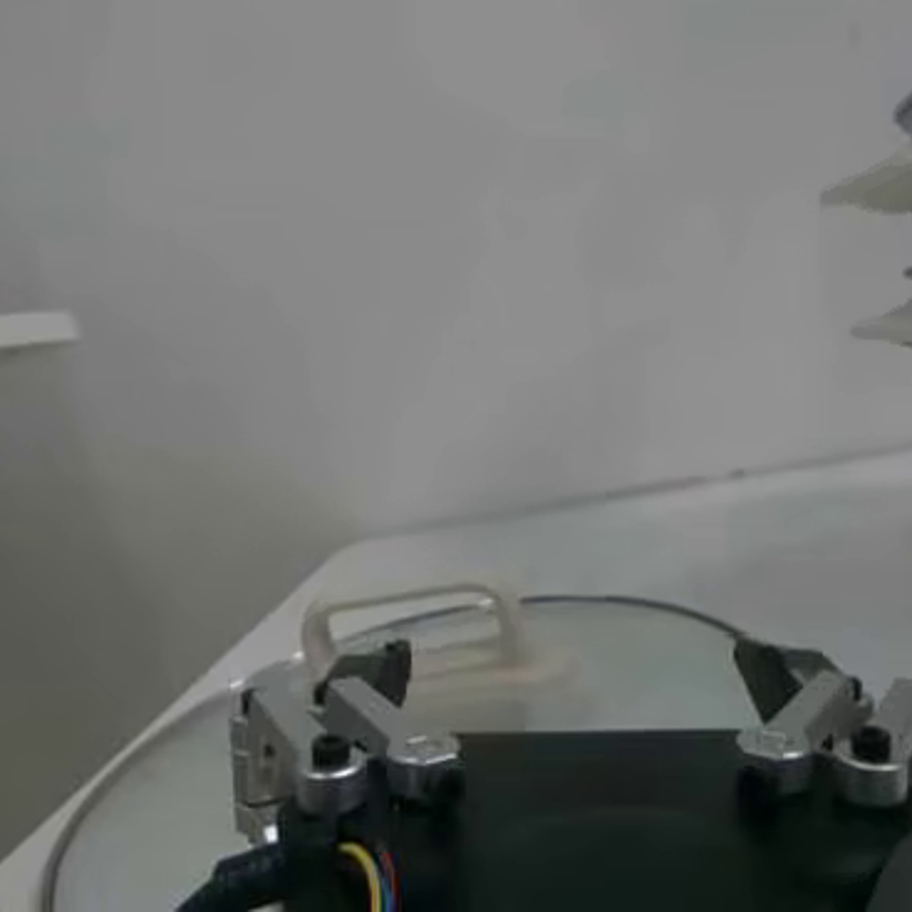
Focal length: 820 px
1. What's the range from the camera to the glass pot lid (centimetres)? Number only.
31.2
